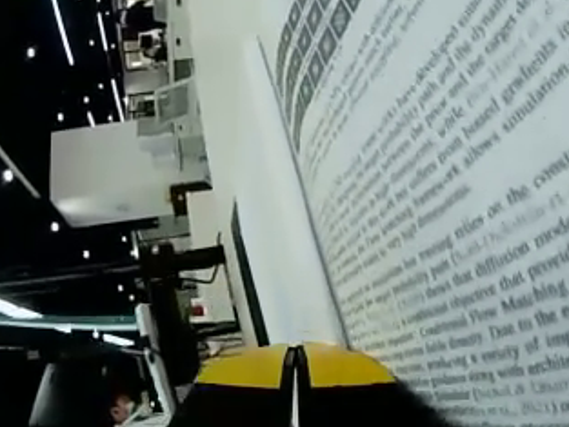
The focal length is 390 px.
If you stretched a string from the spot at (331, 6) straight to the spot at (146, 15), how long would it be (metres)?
Around 4.75 m, point to point.

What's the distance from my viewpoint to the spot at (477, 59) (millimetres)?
It's 53 mm away.

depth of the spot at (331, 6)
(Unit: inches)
Close to 4 in.

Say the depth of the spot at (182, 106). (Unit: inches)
Roughly 121 in.

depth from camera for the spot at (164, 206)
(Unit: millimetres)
Estimated at 4377 mm.

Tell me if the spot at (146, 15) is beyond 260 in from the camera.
no

